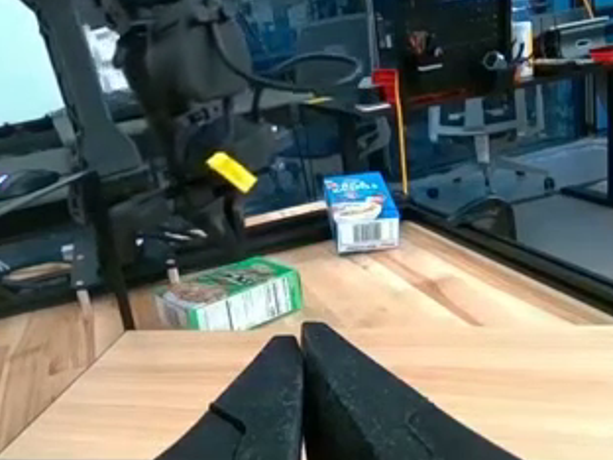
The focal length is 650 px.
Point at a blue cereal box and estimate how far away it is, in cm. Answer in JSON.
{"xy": [358, 201], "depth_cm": 73.5}
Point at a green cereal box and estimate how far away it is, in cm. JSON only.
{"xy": [232, 297], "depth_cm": 56.8}
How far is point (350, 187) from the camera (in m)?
0.763
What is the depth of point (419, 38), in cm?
231.4
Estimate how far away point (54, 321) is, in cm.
69.1
